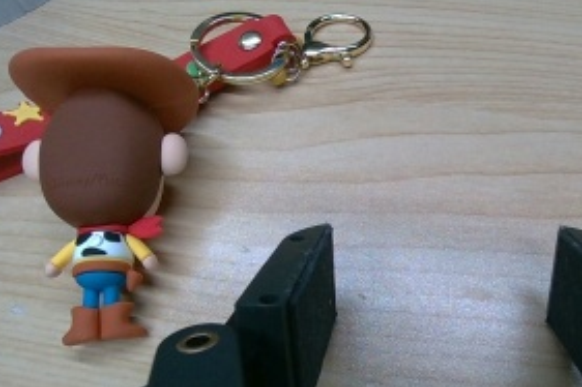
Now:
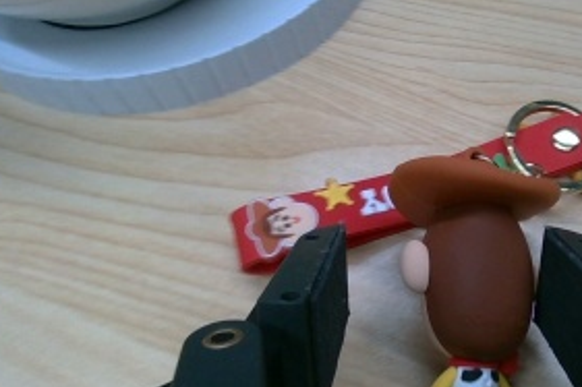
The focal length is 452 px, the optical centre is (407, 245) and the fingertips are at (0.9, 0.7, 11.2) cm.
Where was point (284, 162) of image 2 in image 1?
out of view
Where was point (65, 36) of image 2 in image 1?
out of view
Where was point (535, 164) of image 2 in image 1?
[219, 65]
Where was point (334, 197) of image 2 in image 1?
[23, 115]
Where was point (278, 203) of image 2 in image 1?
out of view
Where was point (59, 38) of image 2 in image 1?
out of view
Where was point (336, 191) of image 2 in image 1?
[26, 110]
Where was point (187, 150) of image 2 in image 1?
out of view
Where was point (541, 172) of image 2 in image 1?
[224, 71]
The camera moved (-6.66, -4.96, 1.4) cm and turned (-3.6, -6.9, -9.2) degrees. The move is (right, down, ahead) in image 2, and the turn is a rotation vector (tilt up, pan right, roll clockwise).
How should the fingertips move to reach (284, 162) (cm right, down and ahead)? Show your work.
In image 1: out of view, so can't triangulate
Depth: about 14.0 cm
Right of the camera = (x - centre x) * depth / focal length = (284 - 407) * 14.0 / 452 = -3.8 cm
Down from the camera = (y - centre y) * depth / focal length = (162 - 245) * 14.0 / 452 = -2.6 cm
Offset = (right, down, depth) - fingertips = (-3.8, -2.6, 14.0) - (0.9, 0.7, 11.2) = (-4.7, -3.3, 2.8) cm
Between the fingers? no
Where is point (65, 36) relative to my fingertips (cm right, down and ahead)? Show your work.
In image 1: out of view, so can't triangulate
Depth: about 14.8 cm
Right of the camera: about -11.3 cm
Down from the camera: about -7.0 cm
Offset = (right, down, depth) - fingertips = (-11.3, -7.0, 14.8) - (0.9, 0.7, 11.2) = (-12.2, -7.7, 3.6) cm
Between the fingers? no
